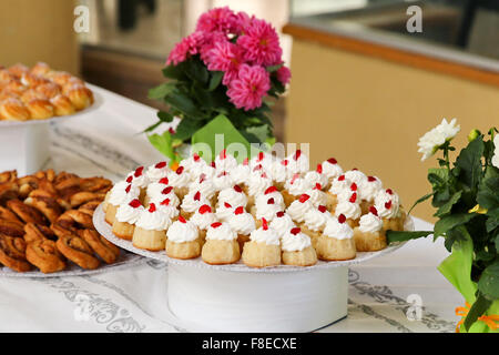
need width of the rum baba pastry located at (262,247)
Answer: 4cm
Measured side to side, is the potted plant located at (221,83) larger than 11cm?
Answer: yep
Determine the distance from the rum baba pastry located at (262,247) to the potted plant located at (221,83).
Answer: 67cm
